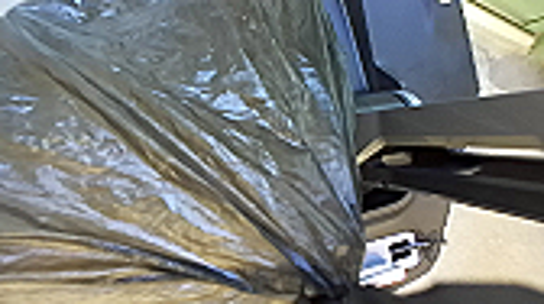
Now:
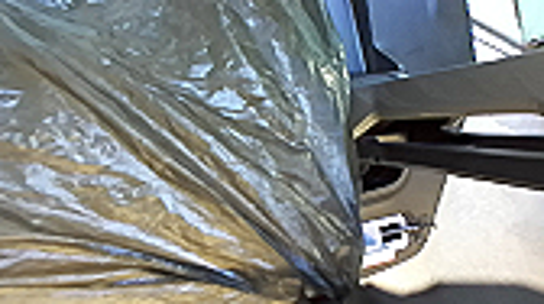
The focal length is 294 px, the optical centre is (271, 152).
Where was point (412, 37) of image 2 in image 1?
[412, 55]
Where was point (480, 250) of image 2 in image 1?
[492, 263]
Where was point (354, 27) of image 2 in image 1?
[354, 47]
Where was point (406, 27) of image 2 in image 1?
[405, 45]
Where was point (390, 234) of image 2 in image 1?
[399, 252]
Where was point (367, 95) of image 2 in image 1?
[371, 119]
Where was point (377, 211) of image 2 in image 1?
[385, 230]
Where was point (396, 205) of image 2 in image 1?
[404, 222]
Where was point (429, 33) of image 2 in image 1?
[428, 51]
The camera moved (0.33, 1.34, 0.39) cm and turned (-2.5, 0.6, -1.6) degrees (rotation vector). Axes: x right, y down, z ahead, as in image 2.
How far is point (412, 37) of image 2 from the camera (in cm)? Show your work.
Same point in image 1: (412, 55)
Lens distortion: small
Corrected for the turn = (412, 55) rotated by (2.5, -0.6, 1.6) degrees = (413, 45)
Disparity in y = 45 − 37 = 8 px, too small to triangulate
Depth by eye ≈ 52.2 cm
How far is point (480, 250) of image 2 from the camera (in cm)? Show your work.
Same point in image 1: (492, 263)
Lens distortion: small
Corrected for the turn = (492, 263) rotated by (2.5, -0.6, 1.6) degrees = (481, 254)
Disparity in y = 254 − 250 = 4 px, too small to triangulate
Depth by eye ≈ 105.1 cm
